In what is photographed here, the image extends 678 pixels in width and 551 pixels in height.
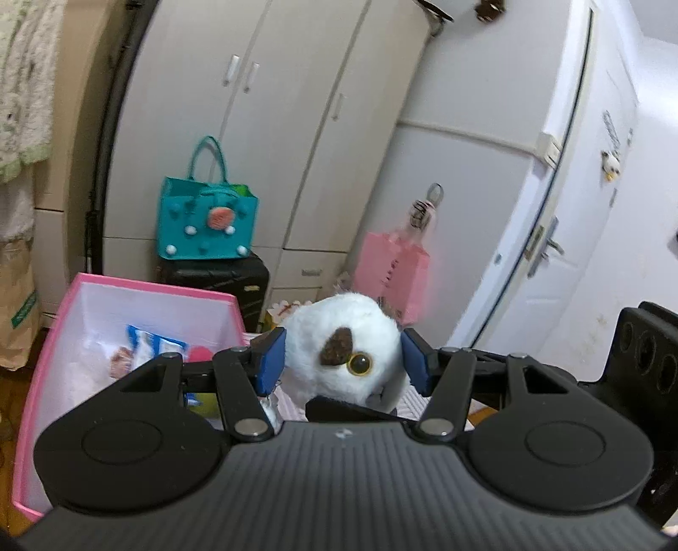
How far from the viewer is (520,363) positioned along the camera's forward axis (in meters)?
0.082

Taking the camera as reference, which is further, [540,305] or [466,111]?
[540,305]

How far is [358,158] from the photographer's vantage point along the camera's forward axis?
3.977 feet

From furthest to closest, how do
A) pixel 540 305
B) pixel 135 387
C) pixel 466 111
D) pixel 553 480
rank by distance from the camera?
pixel 540 305 > pixel 466 111 > pixel 135 387 > pixel 553 480

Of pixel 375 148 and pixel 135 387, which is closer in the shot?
pixel 135 387

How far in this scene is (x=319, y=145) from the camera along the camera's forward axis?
42.83 inches

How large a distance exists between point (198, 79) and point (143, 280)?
0.681 meters

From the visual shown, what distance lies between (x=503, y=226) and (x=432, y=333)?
42.6 cm

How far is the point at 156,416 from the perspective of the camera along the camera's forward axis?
55 mm

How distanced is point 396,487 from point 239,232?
0.917m

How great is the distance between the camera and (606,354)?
116.4cm

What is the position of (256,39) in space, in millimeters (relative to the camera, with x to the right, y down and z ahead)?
(-262, -682, 770)

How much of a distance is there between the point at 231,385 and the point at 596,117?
1300mm

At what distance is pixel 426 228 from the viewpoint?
1.069 meters

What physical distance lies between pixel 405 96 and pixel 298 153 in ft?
1.907

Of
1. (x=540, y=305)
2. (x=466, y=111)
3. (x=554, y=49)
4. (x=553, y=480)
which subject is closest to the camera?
(x=553, y=480)

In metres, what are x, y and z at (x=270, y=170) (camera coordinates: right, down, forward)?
(-0.242, -0.313, 1.033)

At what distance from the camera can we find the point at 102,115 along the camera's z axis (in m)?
0.798

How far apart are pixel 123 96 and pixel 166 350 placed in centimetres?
76.2

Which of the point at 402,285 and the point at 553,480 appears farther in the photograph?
the point at 402,285

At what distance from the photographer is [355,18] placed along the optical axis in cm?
88.6

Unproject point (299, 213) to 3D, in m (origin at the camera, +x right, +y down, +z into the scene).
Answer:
(-0.160, -0.186, 1.189)

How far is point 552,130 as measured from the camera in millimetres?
743
